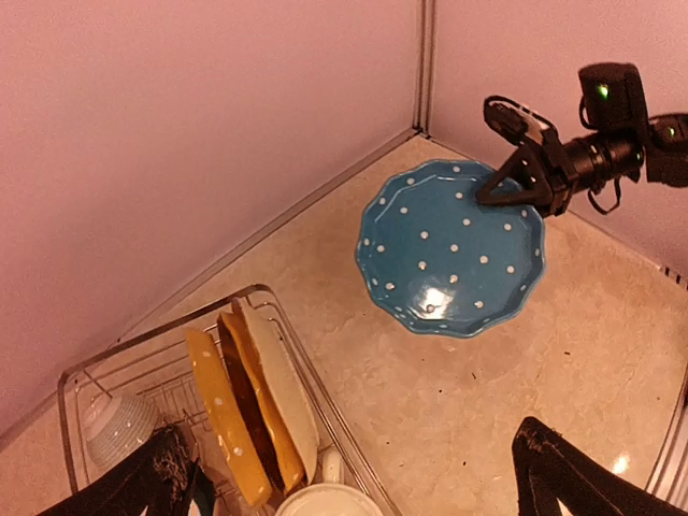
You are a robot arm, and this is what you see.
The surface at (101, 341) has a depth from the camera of 0.52m.
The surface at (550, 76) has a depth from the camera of 0.57m.
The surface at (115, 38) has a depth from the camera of 0.32m.
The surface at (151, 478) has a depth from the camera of 0.07m.
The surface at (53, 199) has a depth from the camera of 0.36m.
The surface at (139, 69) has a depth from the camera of 0.36m.
